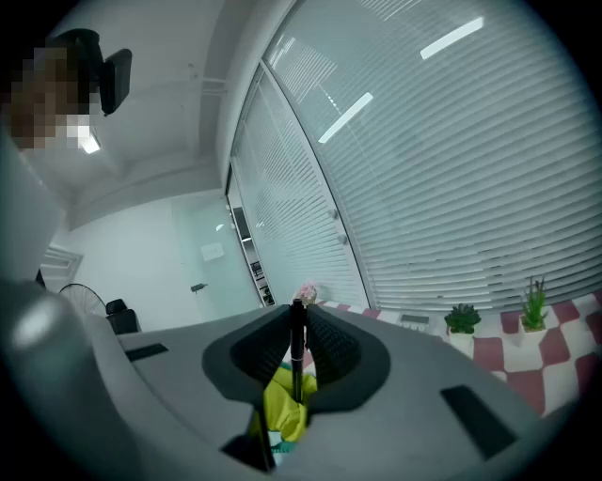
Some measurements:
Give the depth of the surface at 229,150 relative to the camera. 1.32 m
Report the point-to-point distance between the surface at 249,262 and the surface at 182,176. 1.91 m
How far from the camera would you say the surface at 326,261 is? 0.62 m
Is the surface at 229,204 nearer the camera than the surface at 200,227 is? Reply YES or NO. NO
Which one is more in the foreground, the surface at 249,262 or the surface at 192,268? the surface at 192,268
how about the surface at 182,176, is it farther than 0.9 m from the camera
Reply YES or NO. YES
